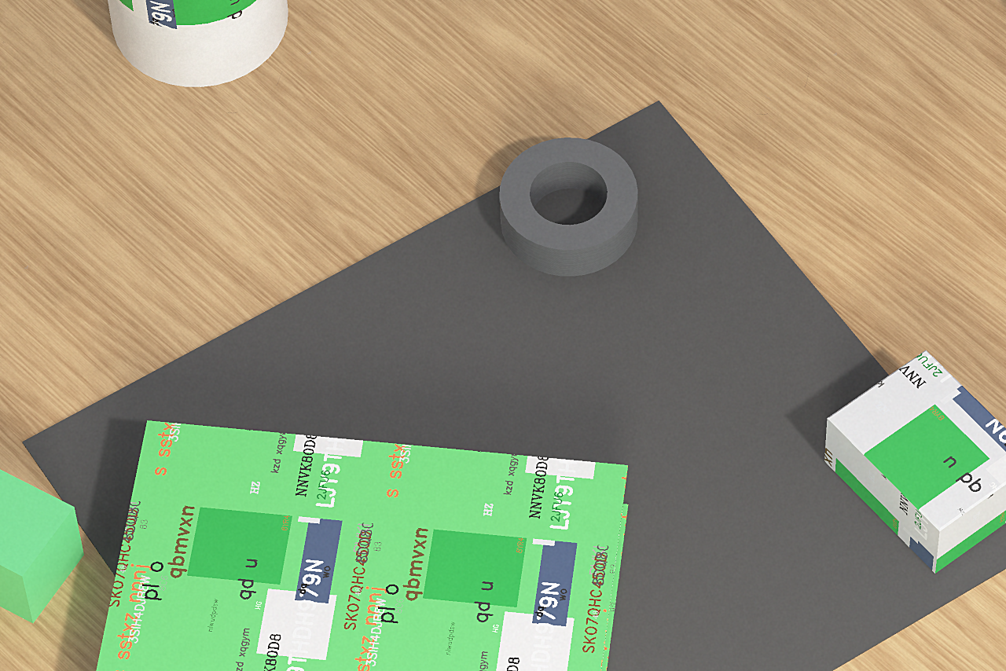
Q1. Is it more than 400 centimetres from the camera to point column 844, row 297? Yes or no?
A1. No

Q2. Camera-to-point column 946, row 479 range? (Unit: cm) Just the number.
A2. 172

Q3. How far do you reckon the box at column 923, row 460 is from point column 221, row 38? (Unit: cm) Just the number.
A3. 36

